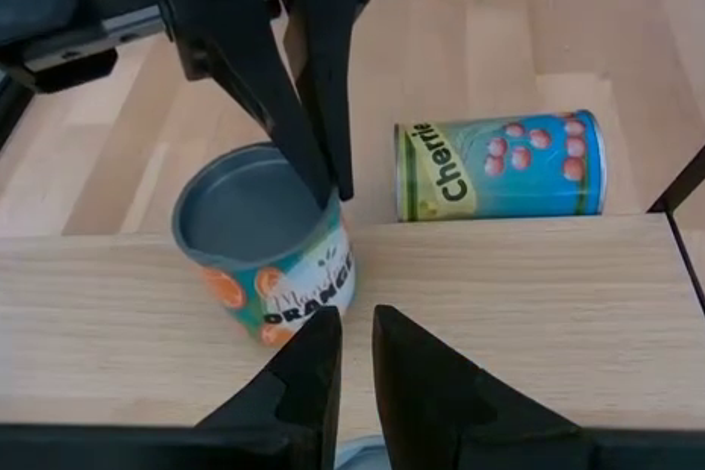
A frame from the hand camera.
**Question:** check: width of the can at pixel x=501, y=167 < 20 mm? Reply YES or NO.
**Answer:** NO

